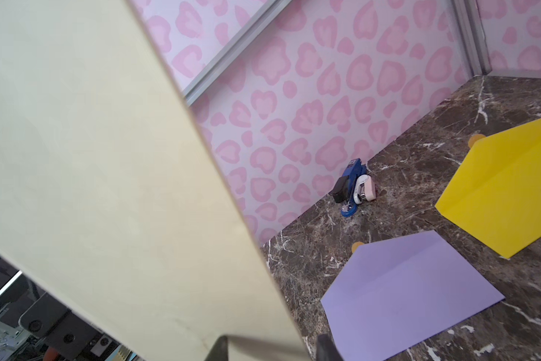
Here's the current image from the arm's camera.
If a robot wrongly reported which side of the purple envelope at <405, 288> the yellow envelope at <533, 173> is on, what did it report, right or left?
left
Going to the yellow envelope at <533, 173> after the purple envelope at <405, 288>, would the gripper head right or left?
right
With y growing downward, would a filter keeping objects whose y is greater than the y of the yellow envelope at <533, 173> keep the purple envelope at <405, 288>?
yes
